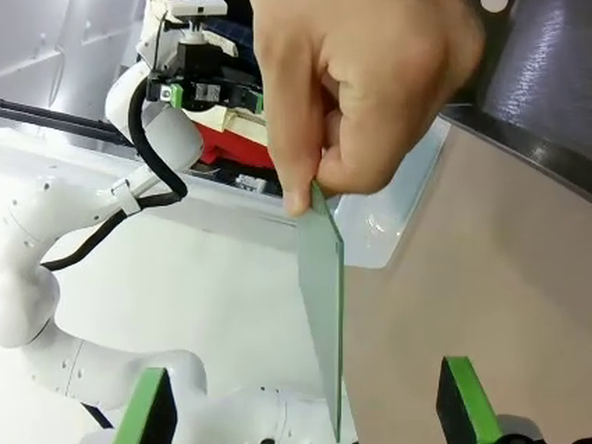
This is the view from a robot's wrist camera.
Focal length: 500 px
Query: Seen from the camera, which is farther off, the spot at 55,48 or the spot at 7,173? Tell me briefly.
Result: I think the spot at 55,48.
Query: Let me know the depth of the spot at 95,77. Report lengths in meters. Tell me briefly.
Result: It's roughly 4.61 m from the lens.
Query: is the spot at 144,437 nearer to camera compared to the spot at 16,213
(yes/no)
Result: Yes.
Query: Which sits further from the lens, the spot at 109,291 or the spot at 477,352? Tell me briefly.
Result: I'd go with the spot at 109,291.
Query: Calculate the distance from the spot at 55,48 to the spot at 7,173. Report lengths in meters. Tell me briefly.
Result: About 2.24 m, straight-line.
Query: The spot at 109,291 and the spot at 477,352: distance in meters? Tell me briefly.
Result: I'd say 1.68 m.
